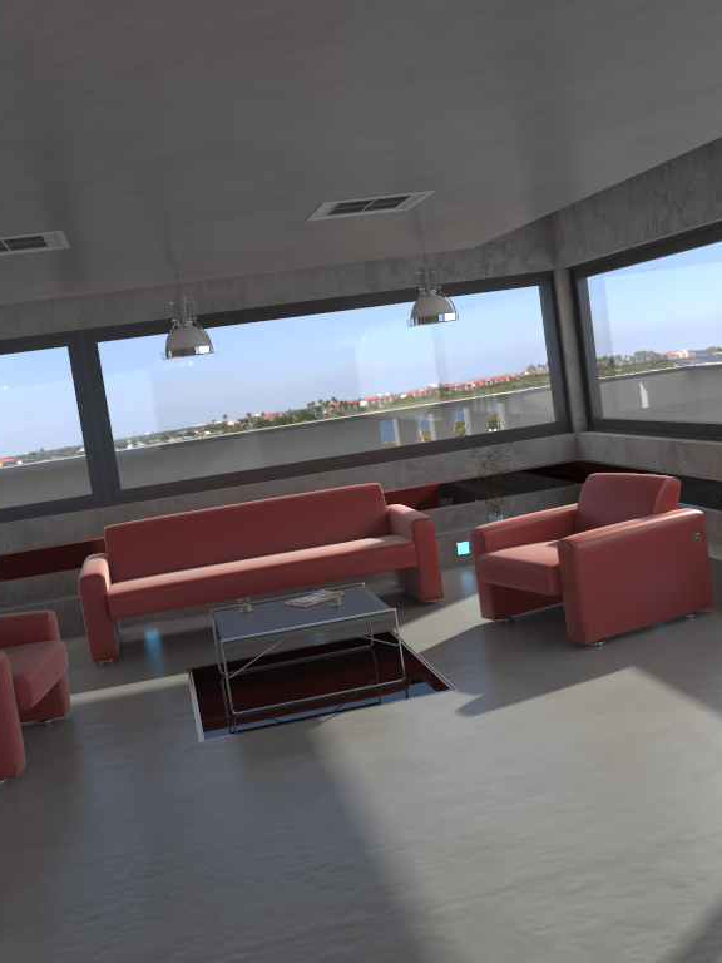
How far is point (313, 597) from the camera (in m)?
7.03
